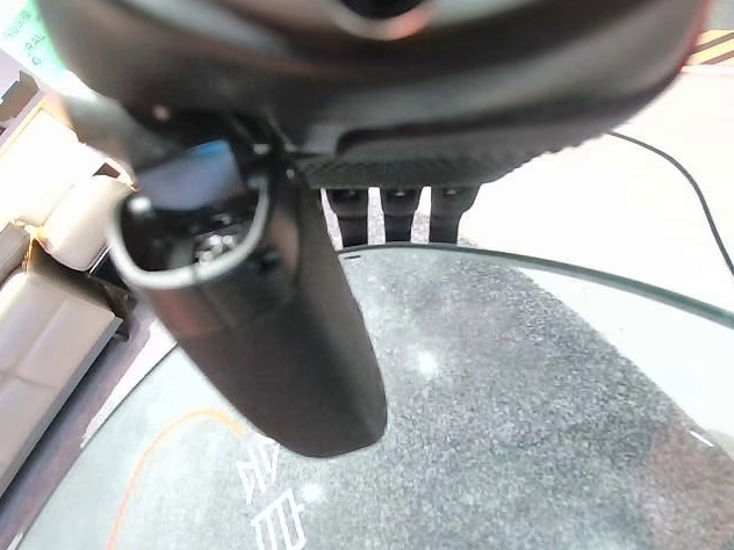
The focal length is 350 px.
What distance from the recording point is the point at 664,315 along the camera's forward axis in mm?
104

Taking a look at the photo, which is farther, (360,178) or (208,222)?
(360,178)

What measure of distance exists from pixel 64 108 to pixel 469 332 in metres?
0.125

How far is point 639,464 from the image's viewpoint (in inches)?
3.76

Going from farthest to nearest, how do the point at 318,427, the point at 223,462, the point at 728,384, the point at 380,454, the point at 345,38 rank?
the point at 223,462, the point at 380,454, the point at 728,384, the point at 318,427, the point at 345,38

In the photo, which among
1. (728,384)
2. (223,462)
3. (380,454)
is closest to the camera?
(728,384)

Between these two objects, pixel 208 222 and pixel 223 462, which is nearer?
pixel 208 222

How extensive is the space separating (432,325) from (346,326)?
8.4cm

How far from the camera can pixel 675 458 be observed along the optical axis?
9.3cm

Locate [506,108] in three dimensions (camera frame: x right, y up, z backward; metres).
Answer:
(0.020, 0.024, -0.050)

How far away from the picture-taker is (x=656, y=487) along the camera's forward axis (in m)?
0.091

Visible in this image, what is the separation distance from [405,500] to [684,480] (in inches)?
3.09

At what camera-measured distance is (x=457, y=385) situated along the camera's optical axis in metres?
0.126

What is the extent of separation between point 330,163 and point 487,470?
0.103m

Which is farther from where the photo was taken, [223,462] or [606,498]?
[223,462]

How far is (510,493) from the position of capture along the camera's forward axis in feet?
0.337

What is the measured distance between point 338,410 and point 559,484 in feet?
0.254

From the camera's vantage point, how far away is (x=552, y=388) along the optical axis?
0.373 ft

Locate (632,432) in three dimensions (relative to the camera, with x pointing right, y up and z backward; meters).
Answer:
(0.077, -0.046, -0.100)

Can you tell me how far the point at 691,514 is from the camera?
0.086 meters

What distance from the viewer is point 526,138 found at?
56 mm

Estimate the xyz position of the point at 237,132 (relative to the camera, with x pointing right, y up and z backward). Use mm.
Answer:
(-17, 19, -48)

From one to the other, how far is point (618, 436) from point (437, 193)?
0.308ft
